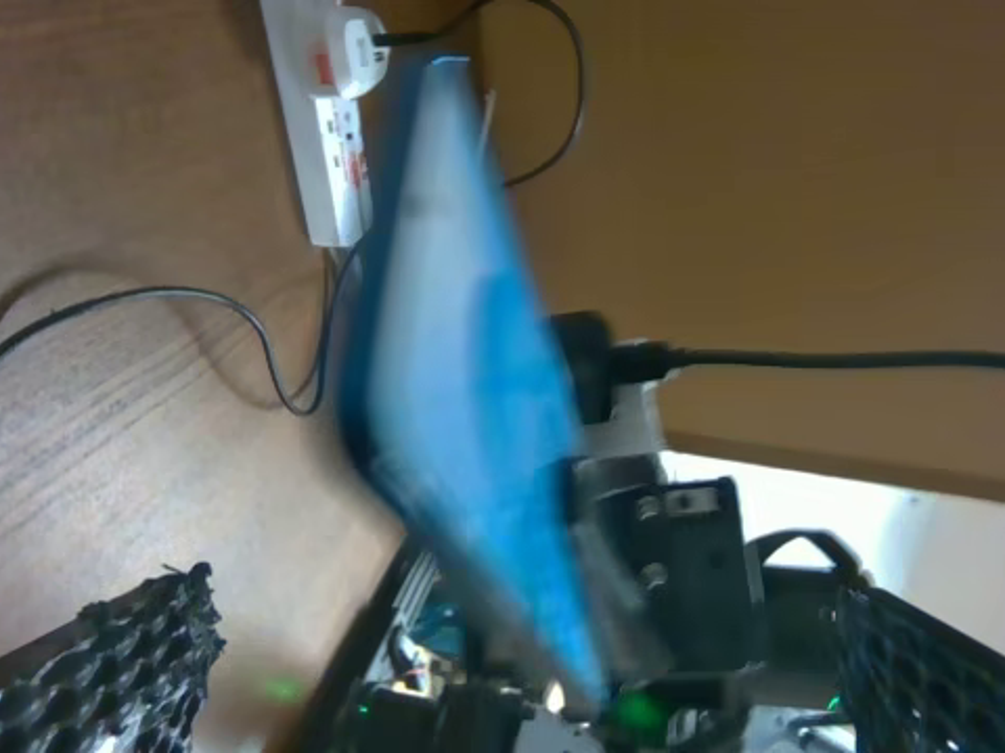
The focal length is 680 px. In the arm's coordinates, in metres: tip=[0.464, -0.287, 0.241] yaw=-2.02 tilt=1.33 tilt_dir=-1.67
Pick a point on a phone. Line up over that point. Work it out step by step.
Phone: at (457, 404)
Spot straight below the gripper: (483, 612)
Error right in the image ≈ -0.001 m
Error up in the image ≈ 0.030 m
Image right, in the arm's axes = (cos(yaw), sin(yaw)) = (cos(-2.02), sin(-2.02)) = (-0.434, -0.901)
Image up, in the arm's axes = (-sin(yaw), cos(yaw)) = (0.901, -0.434)
Move = error right · image right + error up · image up = -0.001 · (-0.434, -0.901) + 0.030 · (0.901, -0.434) = (0.027, -0.012) m
Target = tip + move = (0.464, -0.287) + (0.027, -0.012) = (0.491, -0.299) m
Distance to move = √(0.027² + (-0.012)²) = 0.030 m
Lined up before moving (within 0.02 m)? 0.030 ≥ 0.02, so no
